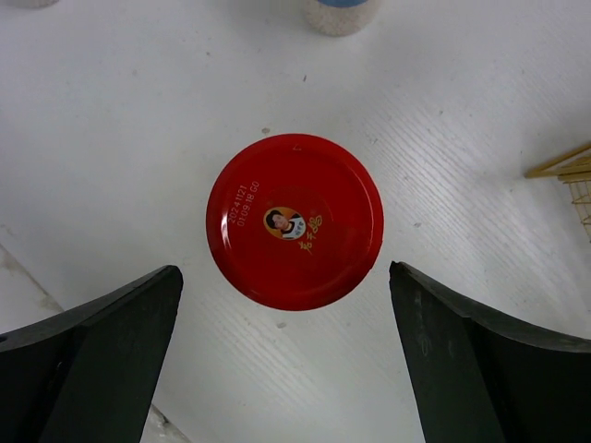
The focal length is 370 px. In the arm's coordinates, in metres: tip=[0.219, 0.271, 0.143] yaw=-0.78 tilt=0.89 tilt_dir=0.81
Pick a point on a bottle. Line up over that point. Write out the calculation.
Bottle: pixel (335, 17)
Going straight down, the gripper lands at: (284, 271)
Error right in the image ≈ 0.030 m
Error up in the image ≈ 0.156 m
Image right, in the arm's axes = (cos(yaw), sin(yaw)) = (cos(-0.78), sin(-0.78)) = (0.711, -0.703)
Image up, in the arm's axes = (-sin(yaw), cos(yaw)) = (0.703, 0.711)
Move = error right × image right + error up × image up = 0.030 × (0.711, -0.703) + 0.156 × (0.703, 0.711) = (0.131, 0.090) m
New position = tip + move = (0.219, 0.271) + (0.131, 0.090) = (0.350, 0.361) m
Length of the move = √(0.131² + 0.090²) = 0.159 m
Lined up to begin with (within 0.02 m)? 0.159 ≥ 0.02, so no
